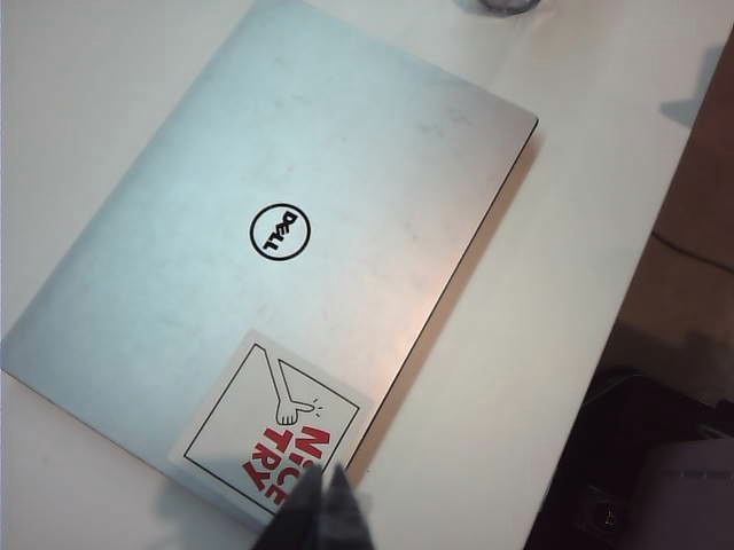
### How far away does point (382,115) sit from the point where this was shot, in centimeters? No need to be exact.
37cm

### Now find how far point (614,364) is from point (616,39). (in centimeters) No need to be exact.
86cm

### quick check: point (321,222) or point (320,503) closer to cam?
point (320,503)

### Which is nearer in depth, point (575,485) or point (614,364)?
point (575,485)

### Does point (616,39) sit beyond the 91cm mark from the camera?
no

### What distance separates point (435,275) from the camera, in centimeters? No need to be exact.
34cm

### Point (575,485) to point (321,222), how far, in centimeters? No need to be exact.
74cm

